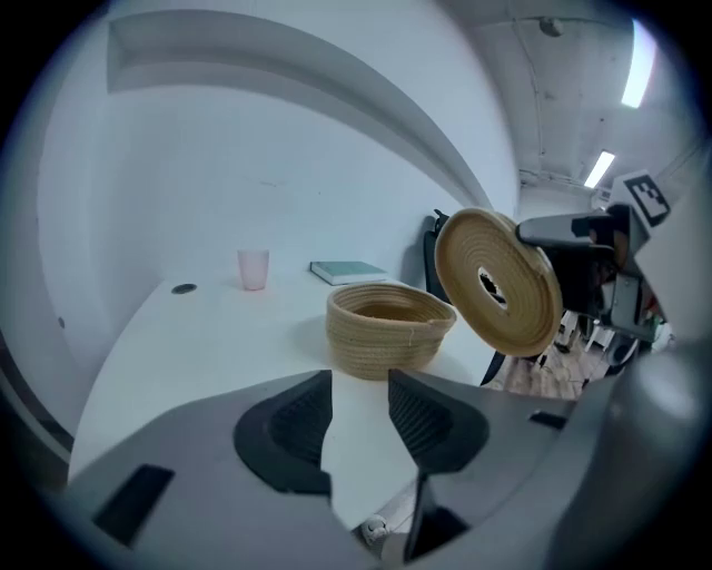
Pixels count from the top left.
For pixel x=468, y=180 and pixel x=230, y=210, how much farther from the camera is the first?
643 millimeters.

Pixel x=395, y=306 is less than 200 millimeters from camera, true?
Nope.

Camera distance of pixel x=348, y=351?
201 millimeters.

